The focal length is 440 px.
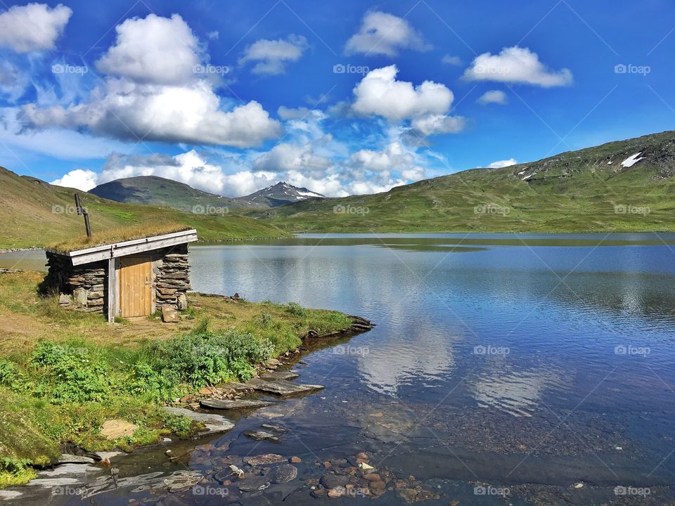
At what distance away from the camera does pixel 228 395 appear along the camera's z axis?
1847cm

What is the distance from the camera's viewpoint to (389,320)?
1364 inches

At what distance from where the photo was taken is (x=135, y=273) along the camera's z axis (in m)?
26.5

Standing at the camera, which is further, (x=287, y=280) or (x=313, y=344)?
(x=287, y=280)

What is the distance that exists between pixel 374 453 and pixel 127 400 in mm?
8790

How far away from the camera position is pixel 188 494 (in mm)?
11000

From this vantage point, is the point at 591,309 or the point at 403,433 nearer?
the point at 403,433

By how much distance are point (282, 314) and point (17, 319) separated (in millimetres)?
16373

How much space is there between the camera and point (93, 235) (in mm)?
27078

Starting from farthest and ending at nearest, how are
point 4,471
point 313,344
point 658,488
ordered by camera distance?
point 313,344 > point 658,488 > point 4,471

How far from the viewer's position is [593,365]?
75.6 feet

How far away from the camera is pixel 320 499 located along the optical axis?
442 inches

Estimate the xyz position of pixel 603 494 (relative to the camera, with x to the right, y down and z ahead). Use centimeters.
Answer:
(708, 643, 1181)

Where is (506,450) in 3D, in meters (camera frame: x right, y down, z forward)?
(5.38, 6.30, 14.13)

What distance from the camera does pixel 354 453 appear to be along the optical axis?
13.8 metres

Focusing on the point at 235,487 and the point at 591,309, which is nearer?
the point at 235,487

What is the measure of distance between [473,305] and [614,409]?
21957mm

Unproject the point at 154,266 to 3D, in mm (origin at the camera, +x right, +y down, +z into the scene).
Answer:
(-11263, 800, 27297)

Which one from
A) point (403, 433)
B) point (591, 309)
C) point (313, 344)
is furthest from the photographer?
point (591, 309)

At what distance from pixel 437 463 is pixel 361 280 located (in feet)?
141

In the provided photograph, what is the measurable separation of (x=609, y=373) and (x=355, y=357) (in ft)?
42.1

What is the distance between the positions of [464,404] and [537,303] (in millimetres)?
25358

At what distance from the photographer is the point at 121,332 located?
23047mm
